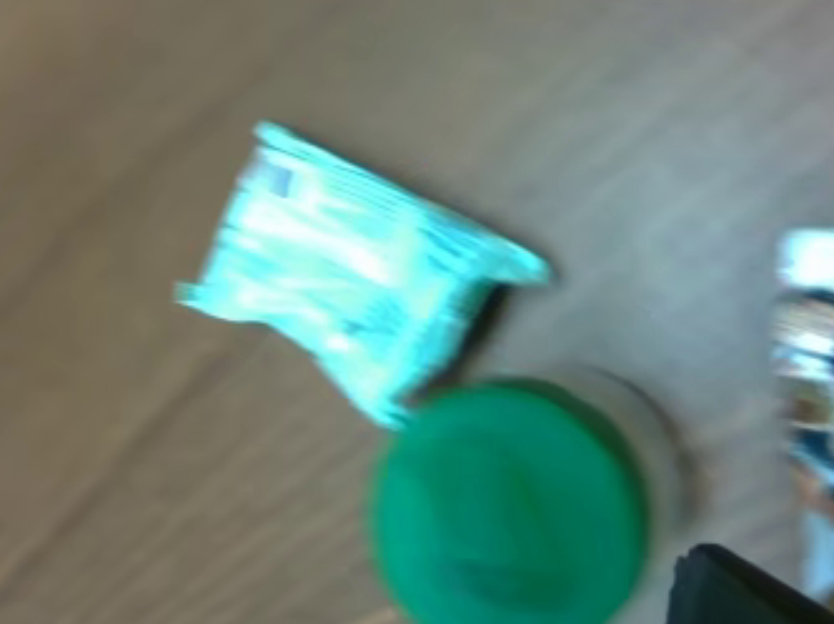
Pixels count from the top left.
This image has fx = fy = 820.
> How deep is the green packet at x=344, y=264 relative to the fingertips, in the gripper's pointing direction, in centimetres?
18.5 centimetres more.
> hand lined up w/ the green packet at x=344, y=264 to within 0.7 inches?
no
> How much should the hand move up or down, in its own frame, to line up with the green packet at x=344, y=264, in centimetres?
Shift 3.8 centimetres down.
